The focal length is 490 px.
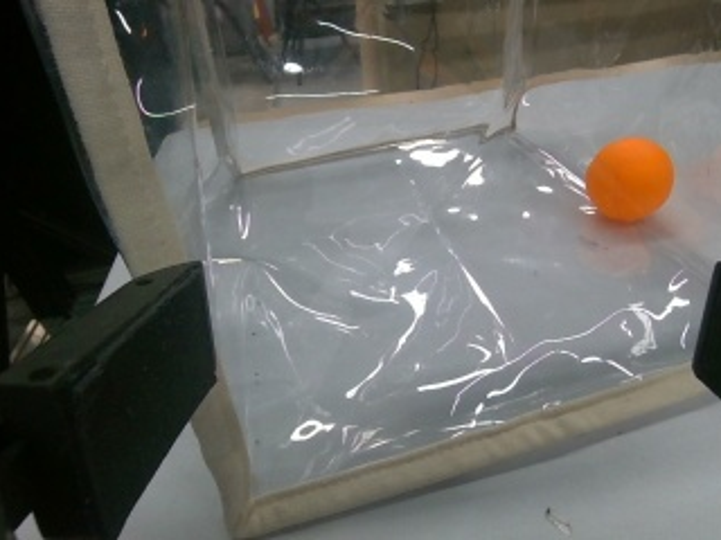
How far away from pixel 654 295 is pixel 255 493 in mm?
172

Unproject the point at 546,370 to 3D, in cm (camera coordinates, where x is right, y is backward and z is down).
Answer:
(6.7, -17.1, 3.6)

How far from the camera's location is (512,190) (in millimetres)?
282

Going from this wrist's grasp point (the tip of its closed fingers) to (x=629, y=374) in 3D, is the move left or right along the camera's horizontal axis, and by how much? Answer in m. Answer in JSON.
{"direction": "right", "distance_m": 0.076}

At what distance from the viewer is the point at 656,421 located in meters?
0.146

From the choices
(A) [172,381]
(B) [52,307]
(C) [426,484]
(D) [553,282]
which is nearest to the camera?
(A) [172,381]

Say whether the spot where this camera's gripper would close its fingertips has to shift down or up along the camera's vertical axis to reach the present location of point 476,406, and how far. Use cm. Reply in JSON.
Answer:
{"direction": "down", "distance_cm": 4.0}

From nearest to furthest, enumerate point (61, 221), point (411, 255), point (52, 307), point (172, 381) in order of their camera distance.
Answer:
point (172, 381) → point (411, 255) → point (61, 221) → point (52, 307)

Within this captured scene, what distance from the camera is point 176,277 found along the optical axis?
0.266 ft

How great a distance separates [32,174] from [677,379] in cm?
147.9

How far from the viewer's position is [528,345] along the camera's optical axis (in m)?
0.181

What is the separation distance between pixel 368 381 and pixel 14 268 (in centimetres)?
157.4

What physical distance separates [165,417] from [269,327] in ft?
0.416

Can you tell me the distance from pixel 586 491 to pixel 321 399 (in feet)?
0.287

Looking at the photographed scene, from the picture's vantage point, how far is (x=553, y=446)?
0.143 meters

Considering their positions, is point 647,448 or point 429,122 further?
point 429,122

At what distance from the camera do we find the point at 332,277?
224 mm

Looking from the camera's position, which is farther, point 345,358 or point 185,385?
point 345,358

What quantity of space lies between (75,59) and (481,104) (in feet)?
1.224

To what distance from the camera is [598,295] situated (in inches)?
7.86

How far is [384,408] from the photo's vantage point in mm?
164

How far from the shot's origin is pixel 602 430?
0.479ft

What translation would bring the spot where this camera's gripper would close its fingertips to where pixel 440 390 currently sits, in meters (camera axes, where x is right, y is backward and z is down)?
(0.008, -0.057, 0.035)

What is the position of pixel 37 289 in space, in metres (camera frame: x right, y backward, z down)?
(-0.922, -1.465, 0.055)

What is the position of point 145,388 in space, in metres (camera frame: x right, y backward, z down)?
(-0.029, -0.069, 0.016)

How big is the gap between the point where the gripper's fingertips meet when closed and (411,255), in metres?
0.124

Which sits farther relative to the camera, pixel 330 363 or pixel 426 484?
pixel 330 363
